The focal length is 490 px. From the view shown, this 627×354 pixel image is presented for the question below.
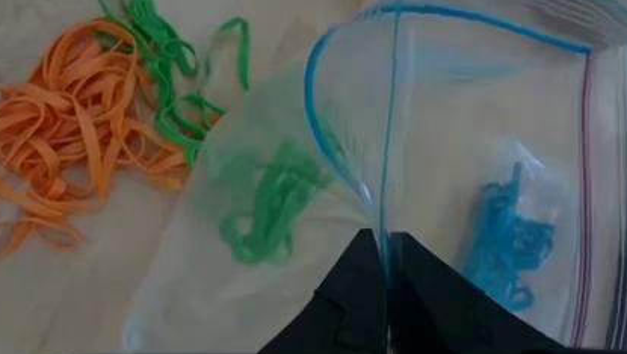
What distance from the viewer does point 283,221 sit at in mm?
321

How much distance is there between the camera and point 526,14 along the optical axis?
456 millimetres

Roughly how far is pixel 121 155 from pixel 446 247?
246 millimetres

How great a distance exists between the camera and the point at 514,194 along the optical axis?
410mm

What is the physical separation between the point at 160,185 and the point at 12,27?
4.78 inches

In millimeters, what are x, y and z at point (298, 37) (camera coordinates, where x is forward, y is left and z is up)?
(360, 11, 103)

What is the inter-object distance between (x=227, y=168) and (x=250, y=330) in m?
0.102

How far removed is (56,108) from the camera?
10.18 inches

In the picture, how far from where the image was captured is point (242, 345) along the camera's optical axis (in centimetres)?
30.2

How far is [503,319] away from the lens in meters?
0.063

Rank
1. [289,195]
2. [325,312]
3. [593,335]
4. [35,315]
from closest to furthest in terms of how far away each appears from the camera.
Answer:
[325,312] < [35,315] < [289,195] < [593,335]

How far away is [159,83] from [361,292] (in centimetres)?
26.5

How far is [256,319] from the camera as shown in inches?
12.11

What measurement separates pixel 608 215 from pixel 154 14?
0.443 metres

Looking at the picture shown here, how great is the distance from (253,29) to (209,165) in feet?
0.345

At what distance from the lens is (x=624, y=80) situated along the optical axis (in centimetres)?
52.1

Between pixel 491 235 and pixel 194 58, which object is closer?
pixel 194 58

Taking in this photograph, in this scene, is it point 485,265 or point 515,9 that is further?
point 515,9

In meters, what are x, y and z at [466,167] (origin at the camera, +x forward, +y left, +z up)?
(0.405, -0.128, 0.008)

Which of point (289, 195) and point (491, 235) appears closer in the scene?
point (289, 195)

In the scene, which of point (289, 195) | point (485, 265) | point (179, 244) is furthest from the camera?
point (485, 265)

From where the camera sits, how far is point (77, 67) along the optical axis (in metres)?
0.279

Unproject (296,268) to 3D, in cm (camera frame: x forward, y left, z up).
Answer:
(32.3, 1.0, -5.9)
